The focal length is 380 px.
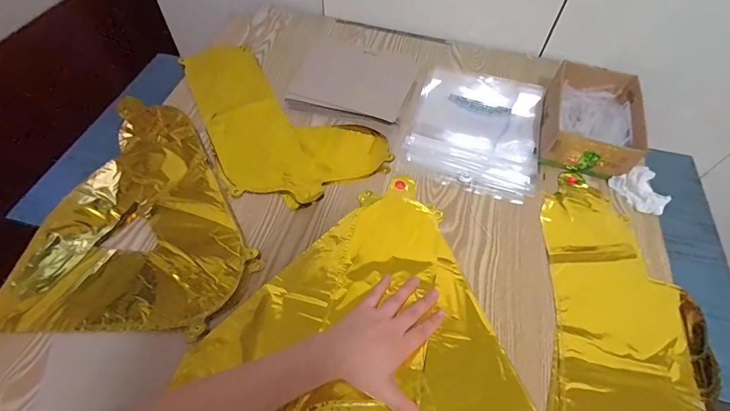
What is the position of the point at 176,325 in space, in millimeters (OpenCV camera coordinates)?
(-217, 137, 434)

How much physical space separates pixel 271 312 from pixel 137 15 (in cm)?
97.7

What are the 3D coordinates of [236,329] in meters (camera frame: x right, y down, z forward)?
(-0.150, 0.143, 0.439)

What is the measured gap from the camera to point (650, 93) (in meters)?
0.865

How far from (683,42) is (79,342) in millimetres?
1142

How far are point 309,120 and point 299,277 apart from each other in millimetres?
287

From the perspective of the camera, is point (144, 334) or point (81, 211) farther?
point (81, 211)

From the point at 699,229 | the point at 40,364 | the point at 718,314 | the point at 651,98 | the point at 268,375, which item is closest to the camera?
the point at 268,375

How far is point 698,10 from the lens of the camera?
73.8cm

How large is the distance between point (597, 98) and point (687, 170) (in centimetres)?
18.8

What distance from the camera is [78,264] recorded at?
0.468 m

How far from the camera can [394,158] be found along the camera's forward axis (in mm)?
586

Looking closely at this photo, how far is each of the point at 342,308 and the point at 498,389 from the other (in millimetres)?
193

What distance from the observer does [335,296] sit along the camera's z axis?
18.28 inches

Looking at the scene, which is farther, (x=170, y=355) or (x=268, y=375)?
(x=170, y=355)

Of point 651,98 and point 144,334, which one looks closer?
point 144,334

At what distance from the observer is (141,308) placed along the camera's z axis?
442 millimetres

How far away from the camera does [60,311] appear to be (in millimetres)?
439

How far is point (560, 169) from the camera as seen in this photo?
1.950 feet

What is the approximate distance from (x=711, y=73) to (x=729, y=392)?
66.4 centimetres

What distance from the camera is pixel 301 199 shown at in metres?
0.539

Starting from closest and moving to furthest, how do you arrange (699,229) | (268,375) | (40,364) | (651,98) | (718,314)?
1. (268,375)
2. (40,364)
3. (718,314)
4. (699,229)
5. (651,98)

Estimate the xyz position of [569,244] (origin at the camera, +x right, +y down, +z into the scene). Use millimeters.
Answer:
(279, 54, 517)
